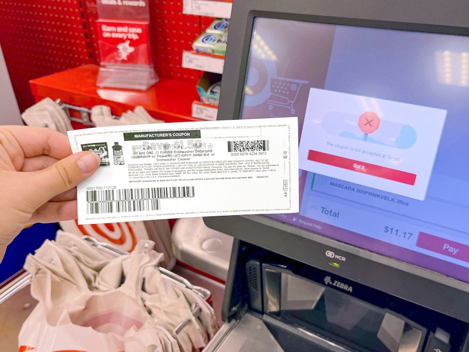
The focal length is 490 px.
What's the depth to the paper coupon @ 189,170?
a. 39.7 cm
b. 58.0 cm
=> a
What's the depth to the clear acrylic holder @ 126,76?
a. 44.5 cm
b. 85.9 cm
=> b
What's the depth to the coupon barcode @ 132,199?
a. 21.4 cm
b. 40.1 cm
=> b
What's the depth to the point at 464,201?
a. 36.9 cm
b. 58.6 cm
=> a
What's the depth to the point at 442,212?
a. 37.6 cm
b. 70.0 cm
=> a
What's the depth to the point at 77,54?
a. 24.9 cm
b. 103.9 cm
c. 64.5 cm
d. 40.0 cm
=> b
